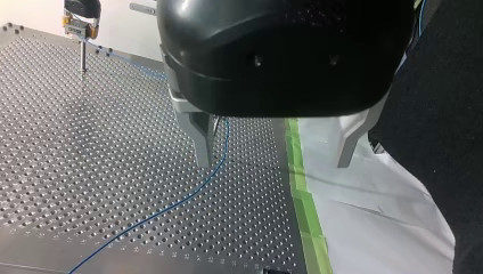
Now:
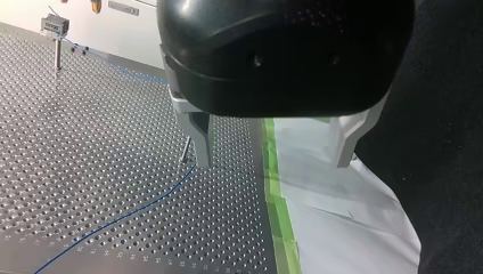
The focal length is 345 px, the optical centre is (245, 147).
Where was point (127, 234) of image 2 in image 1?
[155, 231]
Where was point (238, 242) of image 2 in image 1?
[266, 238]
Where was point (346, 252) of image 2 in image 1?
[377, 248]
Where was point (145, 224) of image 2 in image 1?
[173, 220]
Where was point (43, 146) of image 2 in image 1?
[72, 146]
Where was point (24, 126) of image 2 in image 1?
[53, 127]
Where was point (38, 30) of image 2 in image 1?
[63, 34]
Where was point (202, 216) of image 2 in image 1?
[228, 212]
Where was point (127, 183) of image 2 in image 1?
[154, 180]
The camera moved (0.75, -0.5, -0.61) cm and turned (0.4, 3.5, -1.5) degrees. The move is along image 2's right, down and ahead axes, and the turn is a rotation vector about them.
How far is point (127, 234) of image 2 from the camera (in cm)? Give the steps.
Same point in image 1: (155, 231)
Lens distortion: small
Without the rotation = (155, 231) rotated by (-0.4, -3.5, 1.5) degrees = (130, 232)
Shift in x = 130 - 127 = 3 px, too small to triangulate
Estimated depth ≈ 58.1 cm
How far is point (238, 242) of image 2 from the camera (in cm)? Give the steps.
Same point in image 1: (266, 238)
Lens distortion: small
Without the rotation = (266, 238) rotated by (-0.4, -3.5, 1.5) degrees = (243, 241)
Shift in x = 243 - 238 = 5 px, too small to triangulate
Estimated depth ≈ 65.0 cm
